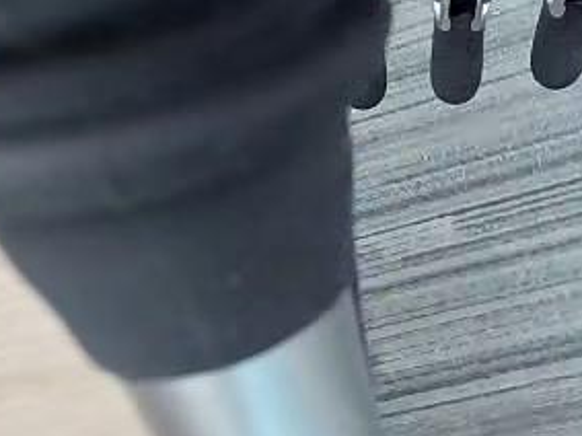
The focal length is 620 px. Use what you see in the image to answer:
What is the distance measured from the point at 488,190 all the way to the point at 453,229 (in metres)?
0.051

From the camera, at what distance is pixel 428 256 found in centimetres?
60.2

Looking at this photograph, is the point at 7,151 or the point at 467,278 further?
the point at 467,278

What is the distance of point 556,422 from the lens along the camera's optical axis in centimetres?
54.9

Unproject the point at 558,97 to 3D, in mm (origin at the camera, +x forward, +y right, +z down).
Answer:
(571, 253, -116)

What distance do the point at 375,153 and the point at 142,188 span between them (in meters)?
0.594

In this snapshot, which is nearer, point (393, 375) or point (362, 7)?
point (362, 7)

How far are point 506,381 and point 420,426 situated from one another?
9.5 cm

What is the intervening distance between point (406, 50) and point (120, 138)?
2.029 feet

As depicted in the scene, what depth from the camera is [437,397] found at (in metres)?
0.588

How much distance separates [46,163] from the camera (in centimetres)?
4.6

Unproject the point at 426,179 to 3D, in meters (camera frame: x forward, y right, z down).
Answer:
(0.609, 0.133, -0.038)

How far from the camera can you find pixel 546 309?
56.0cm

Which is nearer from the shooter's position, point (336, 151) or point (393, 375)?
point (336, 151)

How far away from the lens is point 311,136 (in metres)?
0.051

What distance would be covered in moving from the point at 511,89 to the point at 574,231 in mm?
150

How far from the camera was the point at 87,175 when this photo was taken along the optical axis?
46 mm

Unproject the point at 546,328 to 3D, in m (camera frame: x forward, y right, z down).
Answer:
(0.559, 0.238, 0.103)

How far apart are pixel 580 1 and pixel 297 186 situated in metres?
0.133

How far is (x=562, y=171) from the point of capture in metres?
0.565

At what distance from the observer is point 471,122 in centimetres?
59.8
